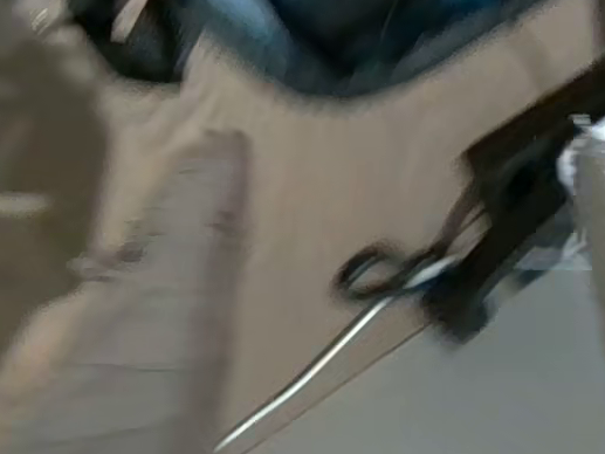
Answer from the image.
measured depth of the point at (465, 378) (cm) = 76.6
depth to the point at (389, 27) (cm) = 32.5
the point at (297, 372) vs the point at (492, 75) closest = point at (492, 75)
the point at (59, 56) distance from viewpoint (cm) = 43.5
